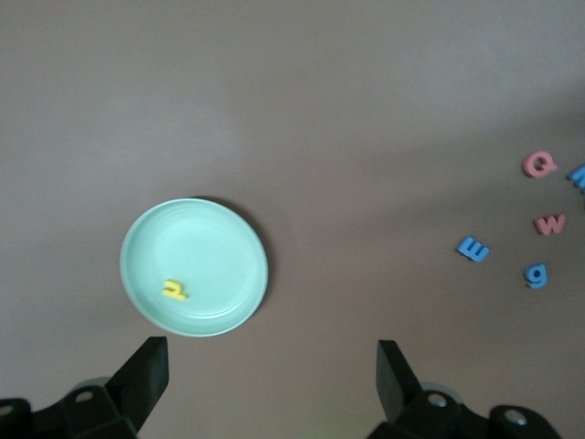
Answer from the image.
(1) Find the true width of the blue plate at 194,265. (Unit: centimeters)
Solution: 20.0 centimeters
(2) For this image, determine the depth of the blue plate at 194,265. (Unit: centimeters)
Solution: 50.1 centimeters
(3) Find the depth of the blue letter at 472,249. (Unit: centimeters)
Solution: 48.6 centimeters
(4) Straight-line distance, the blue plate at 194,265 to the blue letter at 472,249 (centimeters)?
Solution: 38.8 centimeters
